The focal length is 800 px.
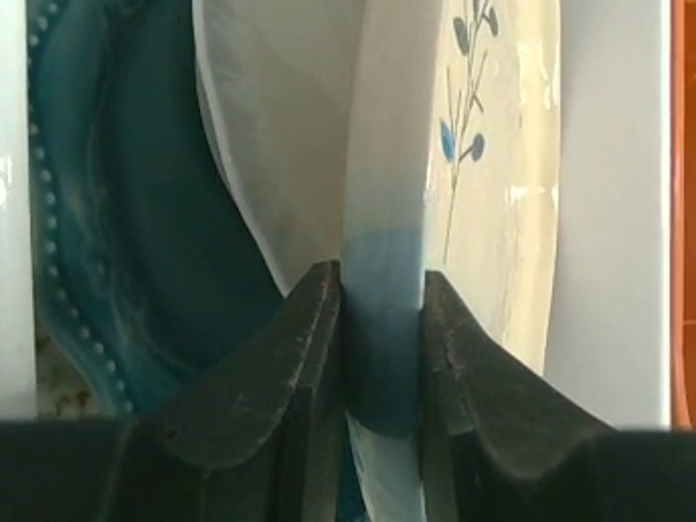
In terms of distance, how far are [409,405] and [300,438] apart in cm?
5.4

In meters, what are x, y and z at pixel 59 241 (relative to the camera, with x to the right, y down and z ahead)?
(-0.057, -0.004, 0.159)

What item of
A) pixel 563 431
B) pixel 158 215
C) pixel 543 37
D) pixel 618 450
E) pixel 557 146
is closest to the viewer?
pixel 618 450

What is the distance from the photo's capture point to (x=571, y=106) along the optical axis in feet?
0.996

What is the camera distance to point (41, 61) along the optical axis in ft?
0.521

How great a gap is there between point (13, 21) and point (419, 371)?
0.238 ft

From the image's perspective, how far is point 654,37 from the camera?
11.30 inches

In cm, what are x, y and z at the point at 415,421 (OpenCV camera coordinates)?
(1.1, 2.5, 12.8)

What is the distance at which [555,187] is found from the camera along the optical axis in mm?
287

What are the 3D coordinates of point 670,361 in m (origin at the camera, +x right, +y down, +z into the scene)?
(0.126, 0.039, 0.307)

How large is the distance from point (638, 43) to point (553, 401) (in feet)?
0.797

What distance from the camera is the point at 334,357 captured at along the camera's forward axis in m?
0.111

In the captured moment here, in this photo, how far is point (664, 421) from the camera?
1.006 ft

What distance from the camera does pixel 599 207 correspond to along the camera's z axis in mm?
305

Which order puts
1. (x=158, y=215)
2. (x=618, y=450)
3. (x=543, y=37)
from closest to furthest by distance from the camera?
(x=618, y=450), (x=158, y=215), (x=543, y=37)

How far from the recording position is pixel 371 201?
12.0 cm

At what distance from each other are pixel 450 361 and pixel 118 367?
0.092 metres

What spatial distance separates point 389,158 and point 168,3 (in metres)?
0.104

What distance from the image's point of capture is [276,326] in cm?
11.1

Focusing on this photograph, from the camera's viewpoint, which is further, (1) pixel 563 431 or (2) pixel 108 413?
(2) pixel 108 413

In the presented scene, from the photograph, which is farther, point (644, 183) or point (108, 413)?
point (644, 183)

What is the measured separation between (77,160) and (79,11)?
0.033 m

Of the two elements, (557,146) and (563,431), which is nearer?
(563,431)
